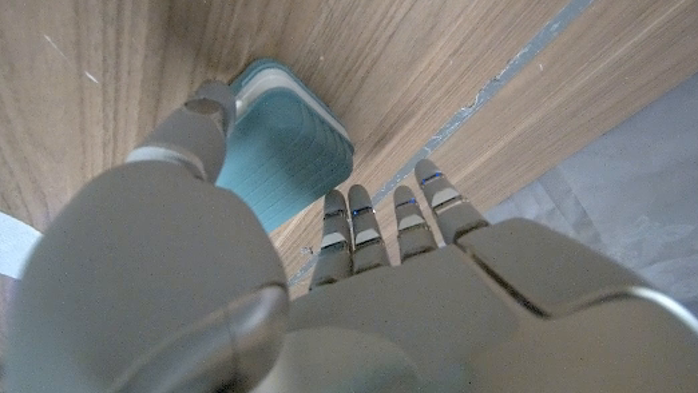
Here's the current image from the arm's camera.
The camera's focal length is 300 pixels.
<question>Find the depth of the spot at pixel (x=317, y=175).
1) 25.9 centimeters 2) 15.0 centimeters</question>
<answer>2)</answer>
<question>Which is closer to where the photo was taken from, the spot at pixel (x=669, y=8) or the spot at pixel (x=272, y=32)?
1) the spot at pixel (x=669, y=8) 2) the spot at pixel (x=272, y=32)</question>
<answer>2)</answer>
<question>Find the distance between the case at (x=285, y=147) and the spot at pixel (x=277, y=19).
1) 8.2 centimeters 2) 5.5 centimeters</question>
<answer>2)</answer>
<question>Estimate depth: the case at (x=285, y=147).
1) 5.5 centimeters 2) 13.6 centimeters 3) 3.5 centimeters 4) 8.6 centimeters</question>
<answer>2)</answer>
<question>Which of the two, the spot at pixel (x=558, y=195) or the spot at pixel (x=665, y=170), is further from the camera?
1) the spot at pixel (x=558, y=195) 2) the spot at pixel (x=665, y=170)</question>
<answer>1)</answer>
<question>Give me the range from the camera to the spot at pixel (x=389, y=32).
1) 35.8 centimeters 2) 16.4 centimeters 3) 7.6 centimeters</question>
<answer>2)</answer>
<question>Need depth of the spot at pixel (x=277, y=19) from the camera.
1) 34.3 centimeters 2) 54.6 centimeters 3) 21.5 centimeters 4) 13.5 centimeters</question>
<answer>4)</answer>
